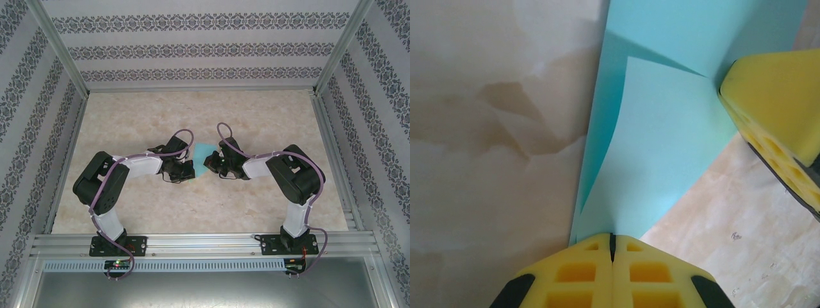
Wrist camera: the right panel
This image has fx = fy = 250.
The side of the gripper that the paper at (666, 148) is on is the right.
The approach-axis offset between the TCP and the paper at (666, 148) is 0.016 m.
